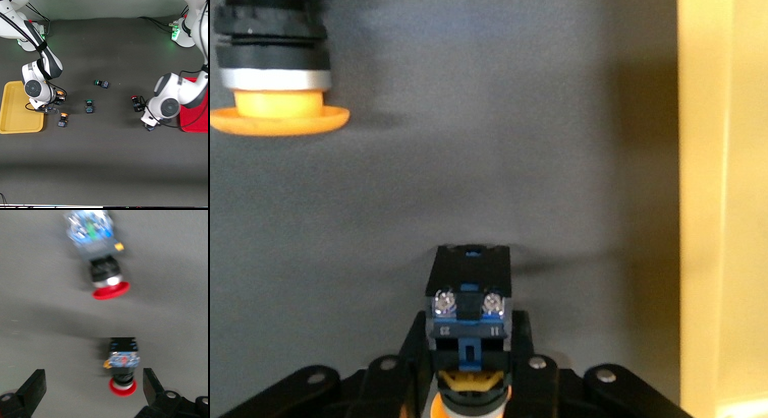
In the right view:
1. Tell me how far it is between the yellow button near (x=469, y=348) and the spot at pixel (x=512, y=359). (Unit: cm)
1.5 cm
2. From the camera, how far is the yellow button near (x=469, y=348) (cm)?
13.1 cm
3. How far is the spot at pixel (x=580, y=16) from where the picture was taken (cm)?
13.1 cm
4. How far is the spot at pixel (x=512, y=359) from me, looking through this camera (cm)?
12.6 cm
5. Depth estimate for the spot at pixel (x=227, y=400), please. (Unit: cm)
19.4 cm
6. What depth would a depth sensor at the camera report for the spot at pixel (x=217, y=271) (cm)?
16.5 cm
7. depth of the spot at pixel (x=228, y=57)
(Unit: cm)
10.5 cm
